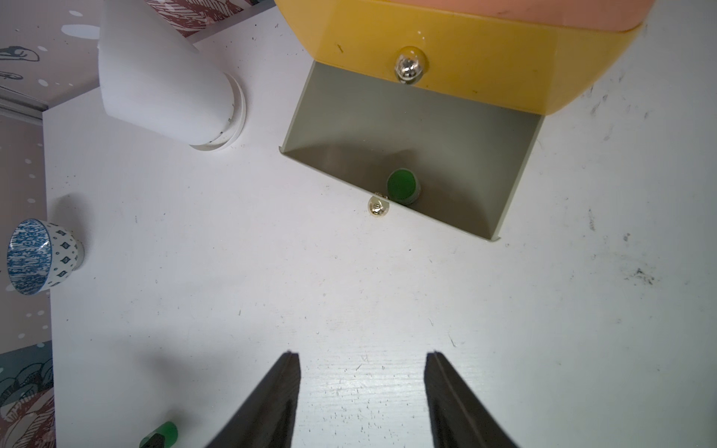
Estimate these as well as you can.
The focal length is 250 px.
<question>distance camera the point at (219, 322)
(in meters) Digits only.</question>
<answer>0.381</answer>
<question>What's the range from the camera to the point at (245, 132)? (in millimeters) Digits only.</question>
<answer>384</answer>
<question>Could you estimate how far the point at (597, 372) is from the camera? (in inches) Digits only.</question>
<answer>10.2</answer>
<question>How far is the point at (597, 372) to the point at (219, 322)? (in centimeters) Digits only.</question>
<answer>47.3</answer>
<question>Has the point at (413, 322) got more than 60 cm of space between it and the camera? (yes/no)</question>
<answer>No</answer>
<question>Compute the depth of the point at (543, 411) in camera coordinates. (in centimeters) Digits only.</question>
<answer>26.9</answer>
